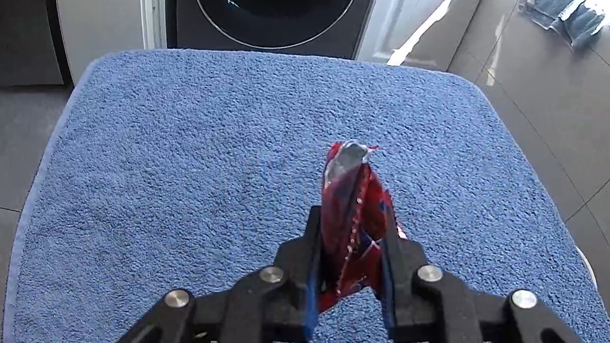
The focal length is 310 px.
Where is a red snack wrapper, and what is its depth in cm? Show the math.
Location: (356, 206)
Opposite edges: (321, 225), (389, 227)
Span in pixels = √((389 − 321)² + (227 − 225)²) = 68 px
Actual span ≈ 2.3 cm
Distance = focal length × actual span / span in pixels = 310 × 2.3 / 68 = 10.5 cm
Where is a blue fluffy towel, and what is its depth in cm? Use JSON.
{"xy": [181, 163], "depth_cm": 25.4}
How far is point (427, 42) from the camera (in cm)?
112.8
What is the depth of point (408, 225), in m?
0.272
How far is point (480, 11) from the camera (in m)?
1.039
